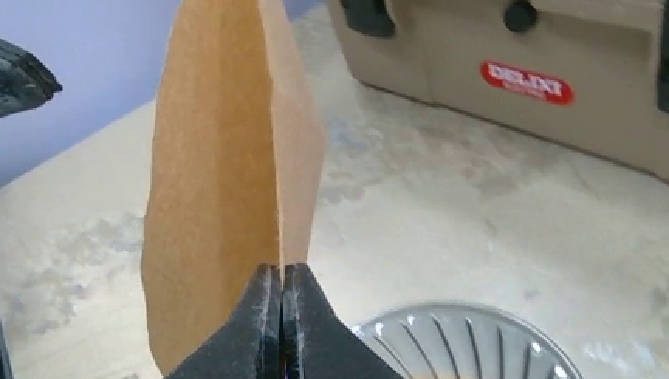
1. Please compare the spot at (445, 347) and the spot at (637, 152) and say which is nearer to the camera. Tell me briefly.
The spot at (445, 347).
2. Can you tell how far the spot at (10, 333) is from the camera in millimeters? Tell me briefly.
Somewhere near 576 millimeters.
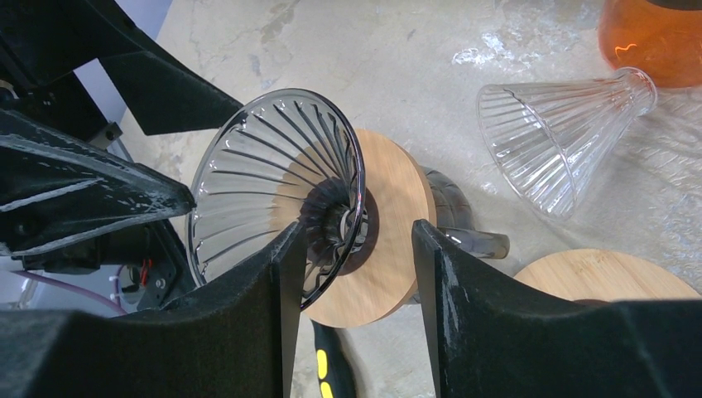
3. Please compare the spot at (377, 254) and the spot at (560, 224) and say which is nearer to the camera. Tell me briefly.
The spot at (377, 254).
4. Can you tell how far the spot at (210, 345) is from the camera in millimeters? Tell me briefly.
Somewhere near 57 millimeters.
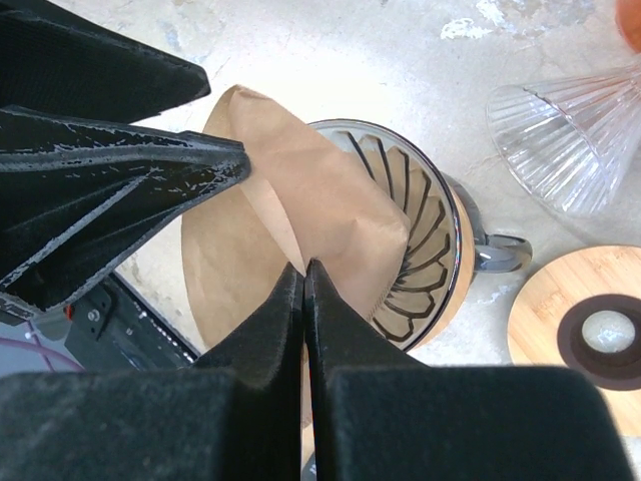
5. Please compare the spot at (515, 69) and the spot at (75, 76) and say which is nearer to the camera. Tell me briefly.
The spot at (75, 76).
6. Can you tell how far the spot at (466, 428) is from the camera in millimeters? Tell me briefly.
Somewhere near 32 millimeters.
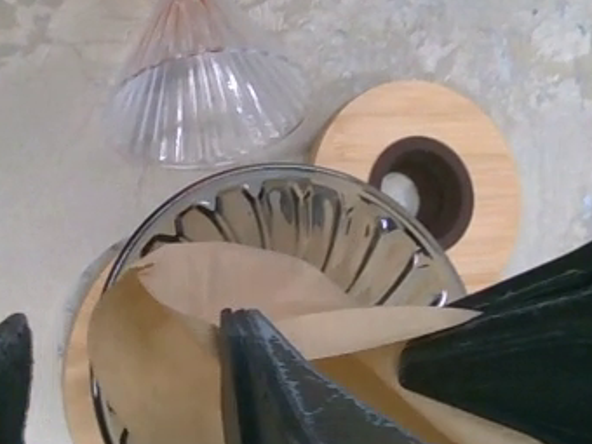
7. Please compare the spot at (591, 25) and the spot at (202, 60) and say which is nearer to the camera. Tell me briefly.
The spot at (202, 60).
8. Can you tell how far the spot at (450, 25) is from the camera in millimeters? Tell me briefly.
Somewhere near 439 millimeters.
